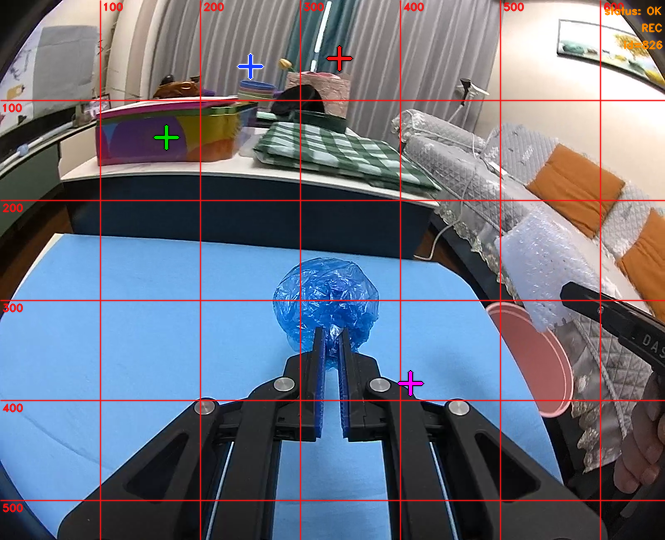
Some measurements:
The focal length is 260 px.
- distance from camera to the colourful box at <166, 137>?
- Roughly 25.0 cm.
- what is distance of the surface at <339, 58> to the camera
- Roughly 147.0 cm.
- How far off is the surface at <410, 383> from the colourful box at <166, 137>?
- Roughly 40.8 cm.
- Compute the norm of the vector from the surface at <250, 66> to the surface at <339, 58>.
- Roughly 69.3 cm.
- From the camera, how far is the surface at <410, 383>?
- Roughly 22.1 cm.
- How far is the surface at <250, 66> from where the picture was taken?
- Roughly 142.2 cm.
